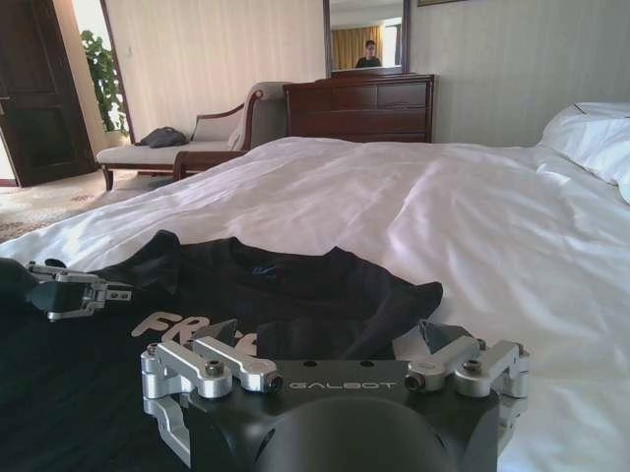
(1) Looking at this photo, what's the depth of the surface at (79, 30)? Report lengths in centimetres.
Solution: Somewhere near 430.5cm.
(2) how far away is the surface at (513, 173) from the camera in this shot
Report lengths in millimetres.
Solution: Approximately 876mm.
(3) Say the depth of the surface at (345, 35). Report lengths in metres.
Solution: The camera is 3.170m from the surface at (345, 35).
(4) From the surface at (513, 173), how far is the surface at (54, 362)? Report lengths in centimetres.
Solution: It's about 91.4cm.
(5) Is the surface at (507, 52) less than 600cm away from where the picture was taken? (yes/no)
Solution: Yes.
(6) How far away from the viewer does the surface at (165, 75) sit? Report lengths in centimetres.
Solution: Around 391.0cm.
